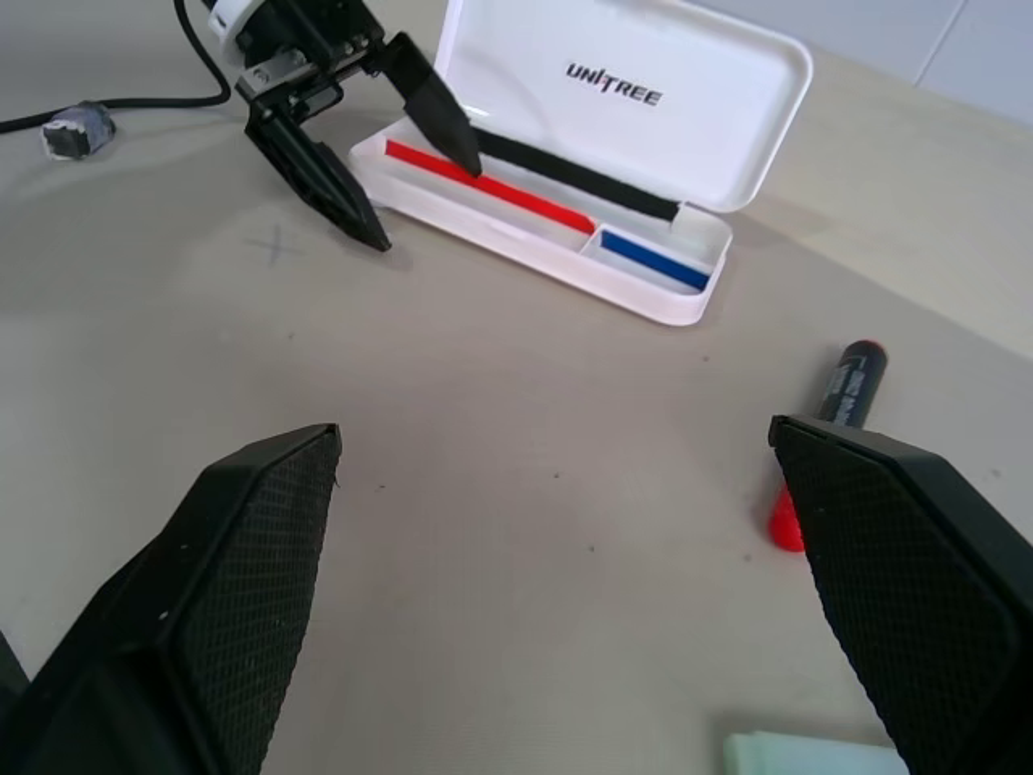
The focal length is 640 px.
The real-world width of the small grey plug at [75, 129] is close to 3.4 centimetres.
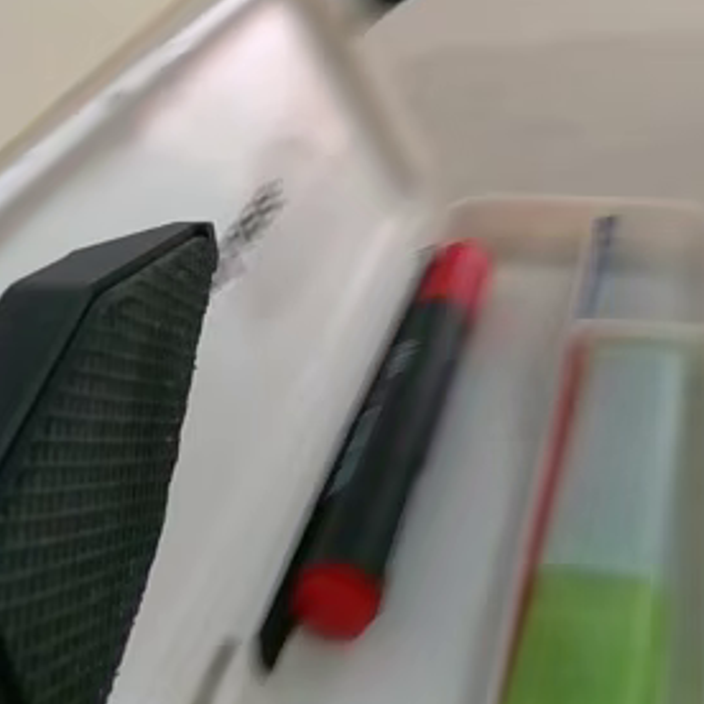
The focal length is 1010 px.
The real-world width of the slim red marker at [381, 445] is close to 2.2 centimetres.
